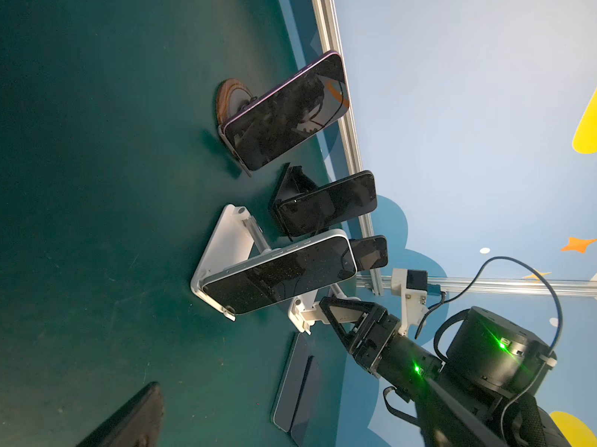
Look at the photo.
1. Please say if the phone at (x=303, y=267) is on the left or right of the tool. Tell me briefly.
Right, as far as I can tell.
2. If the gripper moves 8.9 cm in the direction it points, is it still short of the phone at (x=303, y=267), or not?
yep
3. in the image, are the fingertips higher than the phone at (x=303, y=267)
Nope.
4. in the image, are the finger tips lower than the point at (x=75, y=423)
Nope.
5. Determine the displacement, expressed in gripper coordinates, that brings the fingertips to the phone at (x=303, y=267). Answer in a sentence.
Move 1.2 cm right, 4.3 cm down and 13.8 cm forward.
